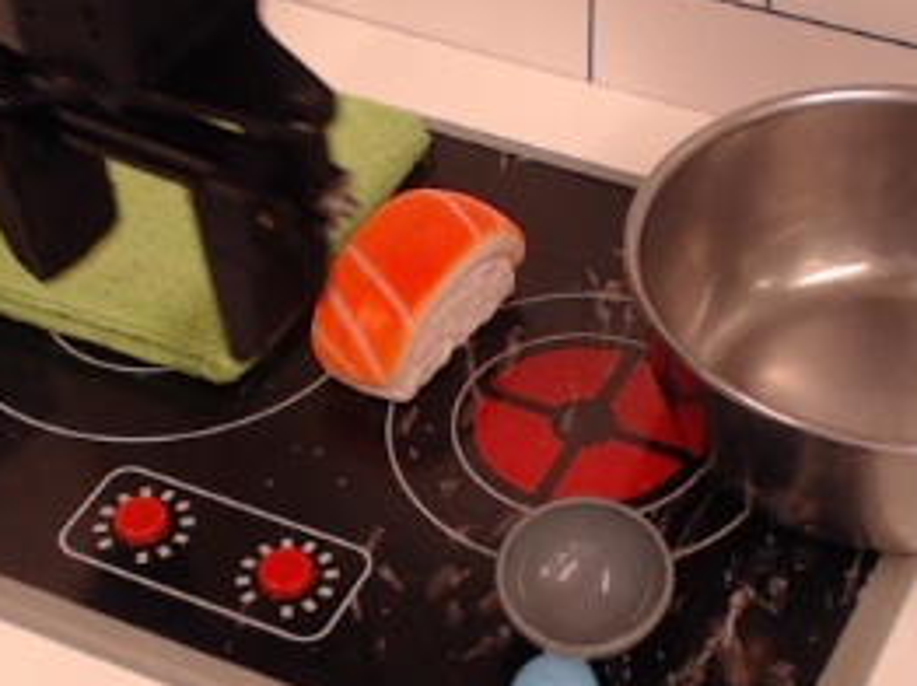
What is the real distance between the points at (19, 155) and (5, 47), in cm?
3.1
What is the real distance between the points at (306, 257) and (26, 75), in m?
0.067
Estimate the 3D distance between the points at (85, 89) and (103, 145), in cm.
2.6
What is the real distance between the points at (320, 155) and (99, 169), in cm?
8.5
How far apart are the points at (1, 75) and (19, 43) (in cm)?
2.3
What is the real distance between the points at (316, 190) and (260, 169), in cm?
1.1
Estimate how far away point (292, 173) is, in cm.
39.5
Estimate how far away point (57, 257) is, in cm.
45.2
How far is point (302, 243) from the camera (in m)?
0.406
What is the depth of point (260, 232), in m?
0.394
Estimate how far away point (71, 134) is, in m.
0.422
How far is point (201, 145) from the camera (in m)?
0.406
